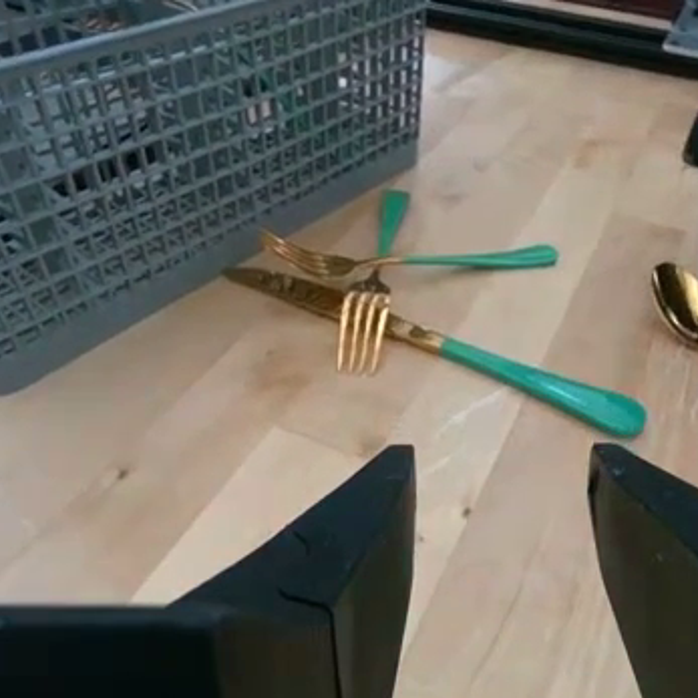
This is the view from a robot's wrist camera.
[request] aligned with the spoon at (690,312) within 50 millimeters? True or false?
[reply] false
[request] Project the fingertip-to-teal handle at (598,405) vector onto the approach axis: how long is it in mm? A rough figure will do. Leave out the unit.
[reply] 169
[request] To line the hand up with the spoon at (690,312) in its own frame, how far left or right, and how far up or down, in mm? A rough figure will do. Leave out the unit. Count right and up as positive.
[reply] 116, -30
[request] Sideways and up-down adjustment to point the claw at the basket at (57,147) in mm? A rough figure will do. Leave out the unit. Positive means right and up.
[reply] -163, 51
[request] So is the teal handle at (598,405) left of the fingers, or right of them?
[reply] right
